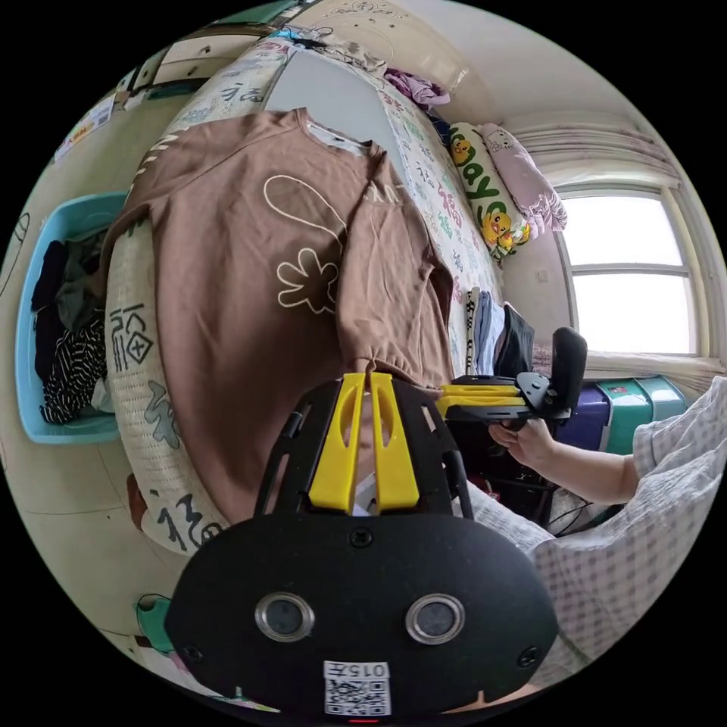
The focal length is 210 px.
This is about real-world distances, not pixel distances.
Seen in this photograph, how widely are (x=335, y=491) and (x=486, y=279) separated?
4.220 ft

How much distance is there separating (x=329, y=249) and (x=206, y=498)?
0.37 metres

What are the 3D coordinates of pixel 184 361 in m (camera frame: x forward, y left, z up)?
(0.171, 0.187, 0.010)

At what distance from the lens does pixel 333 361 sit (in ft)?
0.96

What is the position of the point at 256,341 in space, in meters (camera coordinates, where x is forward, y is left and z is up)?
(0.220, 0.124, 0.033)

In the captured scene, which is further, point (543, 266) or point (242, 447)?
point (543, 266)

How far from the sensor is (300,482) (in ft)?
0.21

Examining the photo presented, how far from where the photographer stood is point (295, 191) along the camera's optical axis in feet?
0.79

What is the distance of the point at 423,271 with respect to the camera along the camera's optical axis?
452mm

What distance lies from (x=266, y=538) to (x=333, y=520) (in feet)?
0.07

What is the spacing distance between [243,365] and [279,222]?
19.8 cm

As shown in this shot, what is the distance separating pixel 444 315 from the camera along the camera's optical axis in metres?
0.54

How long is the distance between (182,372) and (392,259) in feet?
1.29

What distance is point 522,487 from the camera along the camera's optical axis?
925mm

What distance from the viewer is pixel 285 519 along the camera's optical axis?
0.161ft

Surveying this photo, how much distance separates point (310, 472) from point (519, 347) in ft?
3.66

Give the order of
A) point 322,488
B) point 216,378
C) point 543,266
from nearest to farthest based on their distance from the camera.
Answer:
1. point 322,488
2. point 216,378
3. point 543,266

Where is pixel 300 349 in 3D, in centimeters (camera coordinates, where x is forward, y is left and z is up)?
(25.8, 8.3, 2.7)

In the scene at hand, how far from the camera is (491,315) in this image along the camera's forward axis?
69.8 cm

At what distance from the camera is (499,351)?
860 millimetres

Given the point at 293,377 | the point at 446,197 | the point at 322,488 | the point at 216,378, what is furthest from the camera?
the point at 446,197

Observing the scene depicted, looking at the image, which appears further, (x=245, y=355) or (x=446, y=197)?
(x=446, y=197)

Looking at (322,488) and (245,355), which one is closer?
(322,488)
